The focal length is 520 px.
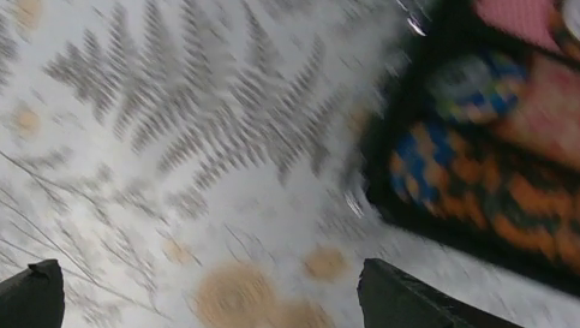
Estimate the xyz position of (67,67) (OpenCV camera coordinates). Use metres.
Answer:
(-0.118, -0.051, 0.266)

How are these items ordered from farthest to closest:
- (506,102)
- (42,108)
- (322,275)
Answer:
1. (322,275)
2. (42,108)
3. (506,102)

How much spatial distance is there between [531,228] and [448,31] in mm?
99

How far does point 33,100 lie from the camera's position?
0.874 ft

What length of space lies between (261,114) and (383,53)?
0.228 ft

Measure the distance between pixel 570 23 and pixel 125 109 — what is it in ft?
0.71

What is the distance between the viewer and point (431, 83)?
25.5 centimetres

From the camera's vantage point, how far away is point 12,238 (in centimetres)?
27.5

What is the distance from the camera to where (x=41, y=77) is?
265 mm

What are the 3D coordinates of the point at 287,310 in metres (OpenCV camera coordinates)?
(-0.002, 0.084, 0.295)

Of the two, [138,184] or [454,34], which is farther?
[138,184]

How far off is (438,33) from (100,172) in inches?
7.14

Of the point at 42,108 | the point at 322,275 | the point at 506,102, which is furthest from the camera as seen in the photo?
the point at 322,275

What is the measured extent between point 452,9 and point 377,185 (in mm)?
82

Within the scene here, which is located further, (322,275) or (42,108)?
(322,275)

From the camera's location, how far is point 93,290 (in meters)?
0.28

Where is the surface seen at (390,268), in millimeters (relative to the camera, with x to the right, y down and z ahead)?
(25, 26, 133)

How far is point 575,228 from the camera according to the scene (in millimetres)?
259

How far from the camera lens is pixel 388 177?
9.97 inches

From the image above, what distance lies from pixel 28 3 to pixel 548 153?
0.867ft

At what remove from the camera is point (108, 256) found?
281 mm

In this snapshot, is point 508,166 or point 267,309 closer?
point 508,166

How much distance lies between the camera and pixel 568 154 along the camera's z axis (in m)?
0.25
